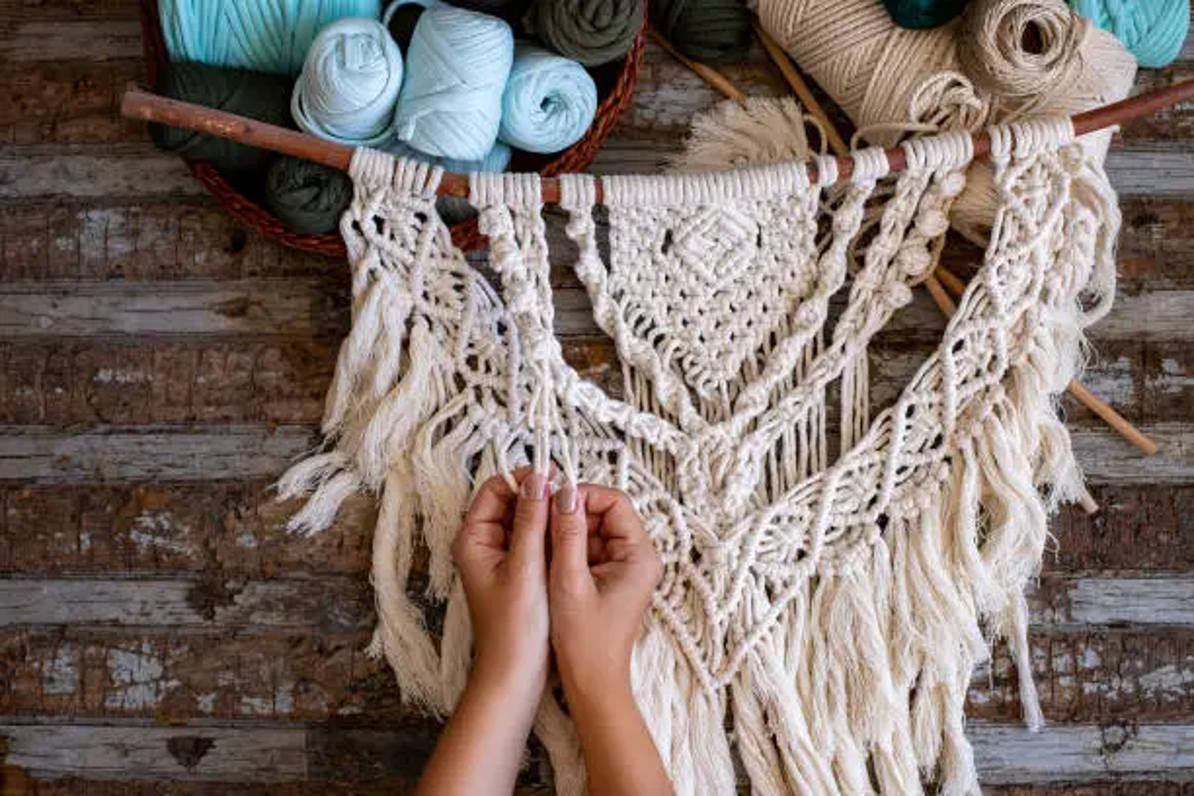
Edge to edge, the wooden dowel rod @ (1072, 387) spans 1.2 cm.
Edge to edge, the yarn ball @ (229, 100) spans 7.6 cm.
